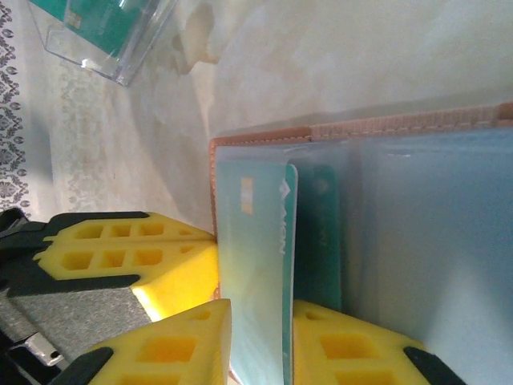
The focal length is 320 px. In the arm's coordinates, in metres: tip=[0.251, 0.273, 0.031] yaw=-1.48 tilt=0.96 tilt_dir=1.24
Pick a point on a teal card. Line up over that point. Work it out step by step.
Teal card: at (252, 265)
Where the gripper would land: (262, 313)
Offset right in the picture ≈ -0.006 m
Offset up in the picture ≈ 0.013 m
Picture right, in the arm's axes = (cos(yaw), sin(yaw)) = (cos(-1.48), sin(-1.48)) = (0.091, -0.996)
Picture up, in the arm's axes = (-sin(yaw), cos(yaw)) = (0.996, 0.091)
Move = offset right * picture right + offset up * picture up = -0.006 * (0.091, -0.996) + 0.013 * (0.996, 0.091) = (0.012, 0.007) m
Target = tip + move = (0.251, 0.273) + (0.012, 0.007) = (0.263, 0.280) m
Distance to move = sqrt(0.012^2 + 0.007^2) = 0.014 m
Lined up before moving (within 0.02 m)? 0.014 < 0.02, so yes
